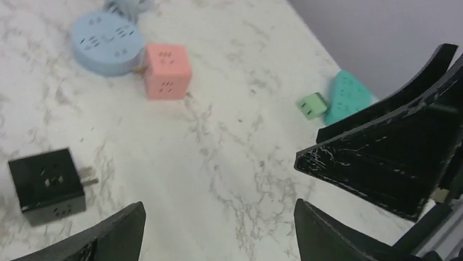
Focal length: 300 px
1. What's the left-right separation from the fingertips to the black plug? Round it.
Roughly 18 centimeters left for the black plug.
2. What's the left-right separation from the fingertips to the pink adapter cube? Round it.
Roughly 7 centimeters left for the pink adapter cube.
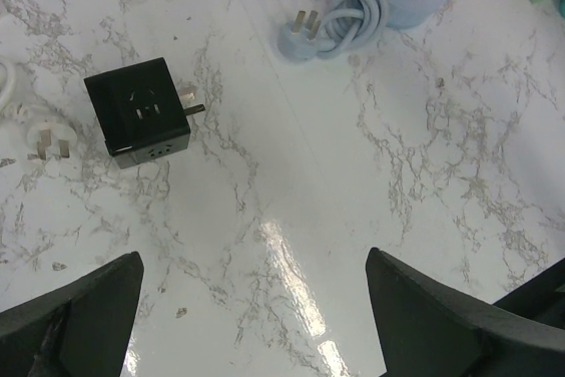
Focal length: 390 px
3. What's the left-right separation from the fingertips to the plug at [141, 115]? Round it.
Roughly 8 centimeters left for the plug at [141, 115].
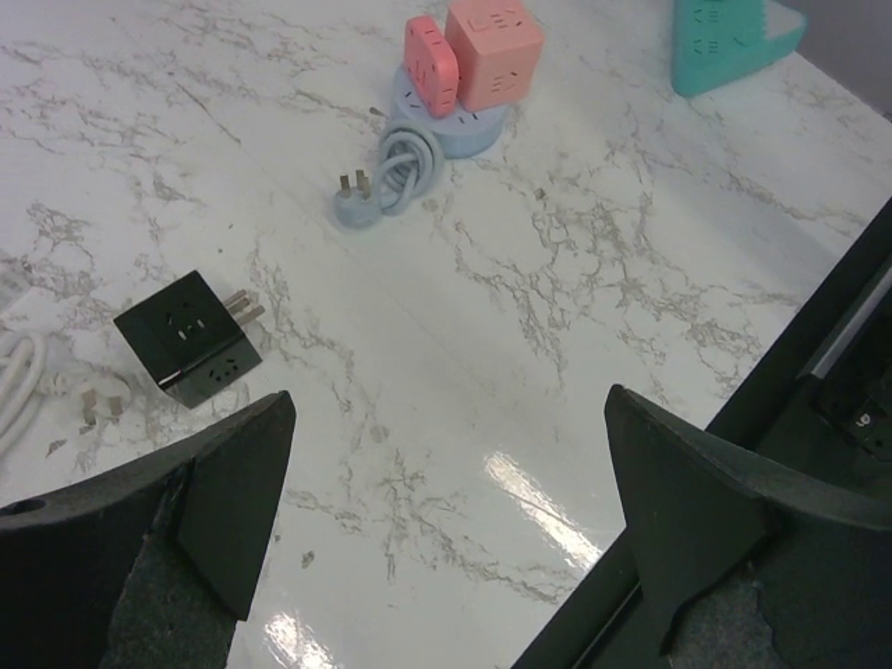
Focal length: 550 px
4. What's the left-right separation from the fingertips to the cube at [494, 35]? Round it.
Roughly 3 centimeters right for the cube at [494, 35].
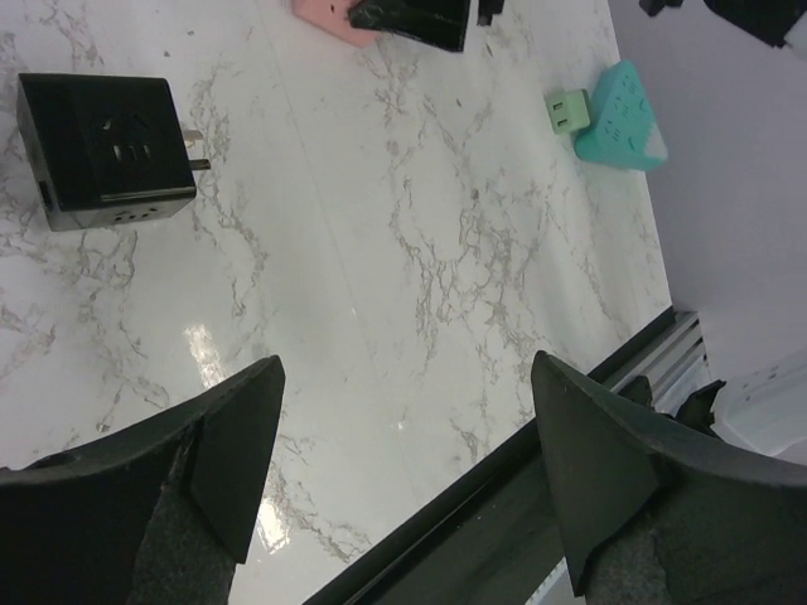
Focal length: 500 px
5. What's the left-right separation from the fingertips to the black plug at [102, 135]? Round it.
Roughly 14 centimeters left for the black plug at [102, 135].
